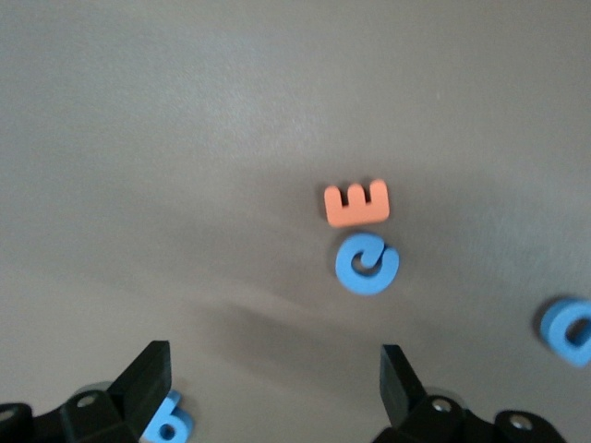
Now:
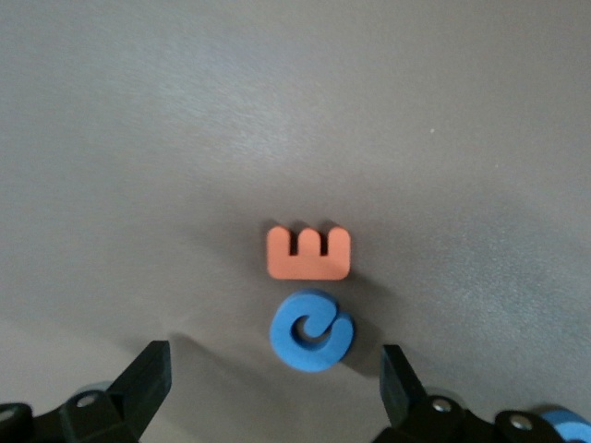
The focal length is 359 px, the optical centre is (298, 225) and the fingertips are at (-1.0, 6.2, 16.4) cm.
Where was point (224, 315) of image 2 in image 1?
[298, 259]
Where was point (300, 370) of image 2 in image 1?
[362, 294]
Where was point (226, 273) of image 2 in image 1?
[294, 228]
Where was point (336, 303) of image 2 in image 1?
[383, 239]
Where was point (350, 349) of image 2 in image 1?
[397, 274]
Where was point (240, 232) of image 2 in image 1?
[300, 195]
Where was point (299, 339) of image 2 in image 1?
[358, 270]
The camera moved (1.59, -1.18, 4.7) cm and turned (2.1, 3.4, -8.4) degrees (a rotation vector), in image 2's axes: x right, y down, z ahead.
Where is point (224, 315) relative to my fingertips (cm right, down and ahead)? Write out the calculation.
In image 1: (298, 259)
Lens distortion: small
Without the rotation = (298, 259) rotated by (-2.1, -3.4, 8.4) degrees = (271, 270)
Disparity in x = 271 - 224 = 47 px
Pixels from centre = 271 - 298 = -27 px
Depth = (focal length × move right - pixels from centre × move ahead) / disparity = (359 × 1.59 - (-27) × 4.7) / 47 = (570.81 - (-126.9)) / 47 = 697.71 / 47 = 14.8 cm
Right of the camera = (x - centre x) × depth / focal length = (224 - 298) × 14.8 / 359 = -3.1 cm
Down from the camera = (y - centre y) × depth / focal length = (315 - 225) × 14.8 / 359 = 3.7 cm
Offset = (right, down, depth) - fingertips = (-3.1, 3.7, 14.8) - (-1.0, 6.2, 16.4) = (-2.1, -2.5, -1.6) cm
Between the fingers? no
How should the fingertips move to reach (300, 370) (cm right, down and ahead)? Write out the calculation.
In image 1: (362, 294)
Lens distortion: small
Without the rotation = (362, 294) rotated by (-2.1, -3.4, 8.4) degrees = (329, 314)
Disparity in y = 314 - 370 = -56 px
Pixels from centre = 314 - 225 = 89 px
Depth = (focal length × move down - pixels from centre × move ahead) / disparity = (359 × (-1.18) - 89 × 4.7) / (-56) = (-423.62 - 418.3) / (-56) = -841.92 / (-56) = 15.0 cm
Right of the camera = (x - centre x) × depth / focal length = (300 - 298) × 15.0 / 359 = 0.1 cm
Down from the camera = (y - centre y) × depth / focal length = (370 - 225) × 15.0 / 359 = 6.1 cm
Offset = (right, down, depth) - fingertips = (0.1, 6.1, 15.0) - (-1.0, 6.2, 16.4) = (1.1, -0.1, -1.4) cm
Between the fingers? yes
